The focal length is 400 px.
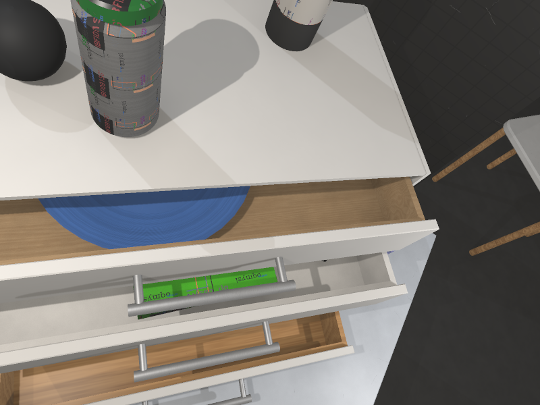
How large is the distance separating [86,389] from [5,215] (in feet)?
1.031

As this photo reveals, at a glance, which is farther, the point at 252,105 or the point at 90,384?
the point at 90,384

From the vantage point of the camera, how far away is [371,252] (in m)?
0.482

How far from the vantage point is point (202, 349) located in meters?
0.637

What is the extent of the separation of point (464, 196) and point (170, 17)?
1.845m

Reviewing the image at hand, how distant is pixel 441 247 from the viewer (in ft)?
5.817

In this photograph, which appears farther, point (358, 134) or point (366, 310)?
point (366, 310)

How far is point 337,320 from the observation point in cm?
65.5

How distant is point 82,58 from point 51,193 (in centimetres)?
11.2

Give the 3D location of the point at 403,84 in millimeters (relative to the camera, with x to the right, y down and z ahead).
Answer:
(341, -300, 1013)

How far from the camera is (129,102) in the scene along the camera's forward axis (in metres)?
0.316

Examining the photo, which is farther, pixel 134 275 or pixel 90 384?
pixel 90 384

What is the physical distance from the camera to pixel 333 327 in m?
0.669

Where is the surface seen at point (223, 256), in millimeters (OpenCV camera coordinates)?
(-42, 50, 363)

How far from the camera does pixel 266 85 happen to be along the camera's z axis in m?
0.439

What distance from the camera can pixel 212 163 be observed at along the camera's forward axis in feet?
1.247

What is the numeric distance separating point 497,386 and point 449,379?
225mm
